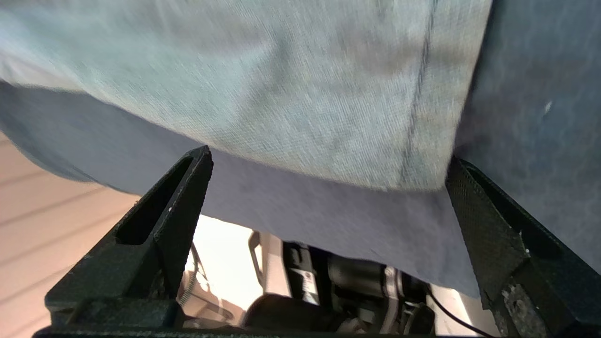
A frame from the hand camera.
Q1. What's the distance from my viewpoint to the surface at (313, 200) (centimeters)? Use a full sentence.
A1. The surface at (313, 200) has a depth from the camera of 17.0 centimetres.

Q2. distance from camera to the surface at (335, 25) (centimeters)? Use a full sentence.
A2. Relative to the camera, the surface at (335, 25) sits at a depth of 11.1 centimetres.

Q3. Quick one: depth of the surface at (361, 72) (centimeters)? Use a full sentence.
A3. In this image, the depth of the surface at (361, 72) is roughly 11.4 centimetres.

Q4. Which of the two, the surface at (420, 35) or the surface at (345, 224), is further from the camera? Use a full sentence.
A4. Comparing the surface at (420, 35) with the surface at (345, 224), the object at greater depth is the surface at (345, 224).

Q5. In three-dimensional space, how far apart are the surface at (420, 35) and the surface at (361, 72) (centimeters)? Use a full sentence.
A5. The vector from the surface at (420, 35) to the surface at (361, 72) has a length of 2.4 centimetres.

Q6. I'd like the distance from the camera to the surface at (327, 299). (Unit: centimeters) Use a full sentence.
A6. The picture puts the surface at (327, 299) at a depth of 74.0 centimetres.

